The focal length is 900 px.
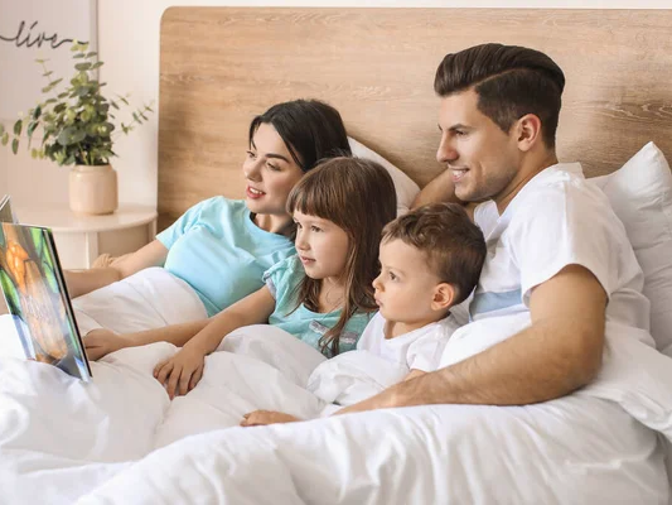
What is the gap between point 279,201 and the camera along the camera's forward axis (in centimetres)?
208

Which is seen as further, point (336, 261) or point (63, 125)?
point (63, 125)

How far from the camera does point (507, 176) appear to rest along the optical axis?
173 centimetres

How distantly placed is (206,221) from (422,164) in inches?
22.5

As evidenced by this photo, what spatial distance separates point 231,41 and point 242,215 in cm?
65

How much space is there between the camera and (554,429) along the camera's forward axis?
49.9 inches

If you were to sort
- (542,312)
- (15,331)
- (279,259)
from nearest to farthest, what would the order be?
(542,312) < (15,331) < (279,259)

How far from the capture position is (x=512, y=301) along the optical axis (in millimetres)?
1585

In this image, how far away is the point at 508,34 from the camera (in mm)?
2151

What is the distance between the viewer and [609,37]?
2029mm

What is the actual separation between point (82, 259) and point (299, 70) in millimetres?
843

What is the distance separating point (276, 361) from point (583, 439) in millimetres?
655

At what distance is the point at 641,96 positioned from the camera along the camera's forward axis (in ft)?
6.57

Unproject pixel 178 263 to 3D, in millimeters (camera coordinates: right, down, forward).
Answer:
(-380, 26, 2170)

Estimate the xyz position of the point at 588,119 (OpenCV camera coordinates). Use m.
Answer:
(0.58, -0.30, 2.07)

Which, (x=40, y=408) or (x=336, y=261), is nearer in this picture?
(x=40, y=408)

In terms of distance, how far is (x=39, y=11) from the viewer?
9.91 feet

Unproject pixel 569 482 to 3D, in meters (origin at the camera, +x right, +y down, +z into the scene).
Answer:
(0.32, 0.31, 1.22)

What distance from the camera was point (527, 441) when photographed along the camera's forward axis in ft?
4.09

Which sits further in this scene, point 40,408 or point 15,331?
point 15,331

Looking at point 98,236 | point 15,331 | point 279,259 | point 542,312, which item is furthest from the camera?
point 98,236

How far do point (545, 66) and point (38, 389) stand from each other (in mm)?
1094

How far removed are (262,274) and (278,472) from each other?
103 cm
